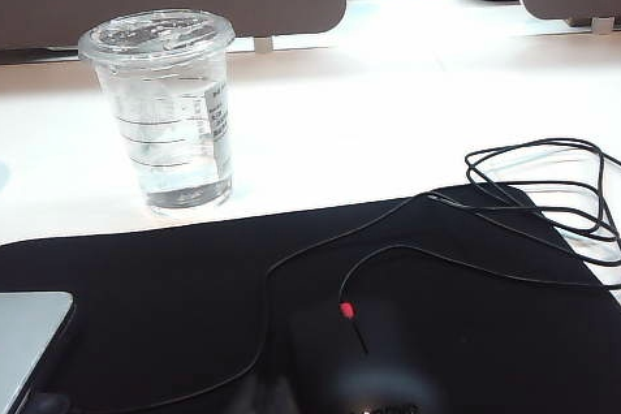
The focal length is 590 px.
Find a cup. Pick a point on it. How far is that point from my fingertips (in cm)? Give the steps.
Where the fingertips would meet: at (269, 404), depth ≈ 9.6 cm
Cup: at (156, 61), depth ≈ 35.0 cm
Ahead = object depth − fingertip depth = 35.0 − 9.6 = 25.4 cm
Right of the fingertips ≈ -9.0 cm
Down from the fingertips ≈ -10.3 cm
Total distance = √(ahead² + right² + down²) = √(25.4² + (-9.0)² + (-10.3)²) = 28.8 cm
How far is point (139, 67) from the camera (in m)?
0.350
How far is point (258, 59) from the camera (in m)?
0.696
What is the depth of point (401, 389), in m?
0.237
